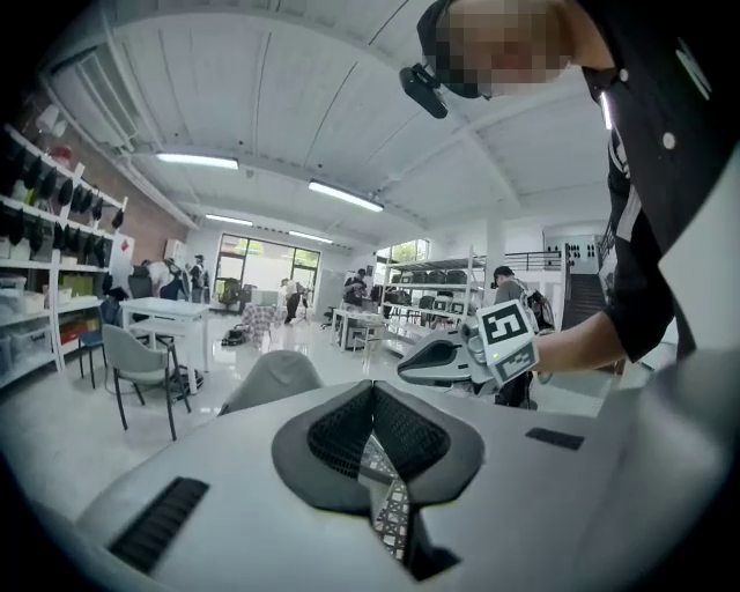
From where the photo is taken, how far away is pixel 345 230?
15.003 ft

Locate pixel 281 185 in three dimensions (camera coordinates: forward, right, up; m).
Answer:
(2.653, -1.611, 2.003)

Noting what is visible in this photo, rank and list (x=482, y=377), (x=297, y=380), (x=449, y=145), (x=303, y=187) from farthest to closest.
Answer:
1. (x=303, y=187)
2. (x=449, y=145)
3. (x=297, y=380)
4. (x=482, y=377)

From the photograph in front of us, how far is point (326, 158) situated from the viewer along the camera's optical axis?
2.012 metres

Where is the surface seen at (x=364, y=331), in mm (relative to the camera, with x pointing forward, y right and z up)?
(3424, -120, -698)

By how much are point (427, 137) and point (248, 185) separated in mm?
3151

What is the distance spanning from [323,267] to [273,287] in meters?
1.609

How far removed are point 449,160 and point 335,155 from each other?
146.7 centimetres

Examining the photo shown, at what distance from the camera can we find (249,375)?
69.0 cm

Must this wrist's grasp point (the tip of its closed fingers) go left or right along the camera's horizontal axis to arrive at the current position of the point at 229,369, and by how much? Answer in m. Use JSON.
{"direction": "left", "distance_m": 1.805}

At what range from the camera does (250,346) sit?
103.73 inches

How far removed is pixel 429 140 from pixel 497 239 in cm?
177.3

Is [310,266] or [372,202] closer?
[372,202]

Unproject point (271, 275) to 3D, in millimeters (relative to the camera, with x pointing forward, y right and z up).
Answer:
(4686, -2906, 598)

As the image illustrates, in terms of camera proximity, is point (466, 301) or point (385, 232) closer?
point (466, 301)

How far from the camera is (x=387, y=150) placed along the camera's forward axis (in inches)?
70.69

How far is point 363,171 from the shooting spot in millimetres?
2252

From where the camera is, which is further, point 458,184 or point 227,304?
point 227,304

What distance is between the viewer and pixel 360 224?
4.291m

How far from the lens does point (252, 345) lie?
8.805ft

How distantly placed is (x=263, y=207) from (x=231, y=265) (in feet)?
7.174

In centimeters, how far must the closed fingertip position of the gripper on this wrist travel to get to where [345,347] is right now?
335.3

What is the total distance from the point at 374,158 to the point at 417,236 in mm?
2393

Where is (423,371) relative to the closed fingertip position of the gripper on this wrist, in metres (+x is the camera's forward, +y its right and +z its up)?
(0.127, 0.069, -0.057)

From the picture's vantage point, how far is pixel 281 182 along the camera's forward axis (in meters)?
2.544

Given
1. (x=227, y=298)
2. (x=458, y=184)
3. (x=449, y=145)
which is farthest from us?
(x=227, y=298)

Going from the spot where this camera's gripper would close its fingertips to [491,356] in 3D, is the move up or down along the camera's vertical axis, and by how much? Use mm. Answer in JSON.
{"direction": "down", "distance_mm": 22}
